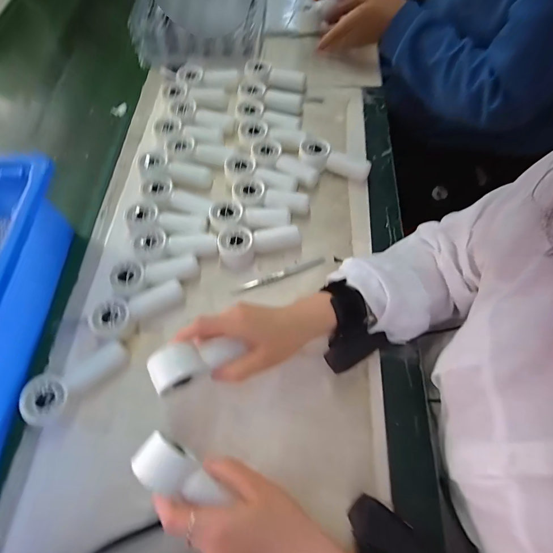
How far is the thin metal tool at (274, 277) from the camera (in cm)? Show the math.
Edge pixels: (234, 292), (324, 259)
Real size across the view ~ 12.8 cm
Size in pixels = sqrt((324 - 234)**2 + (292 - 259)**2) = 96 px
Focal length ~ 330 px
Depth = focal length * real size / size in pixels = 330 * 12.8 / 96 = 44.0 cm
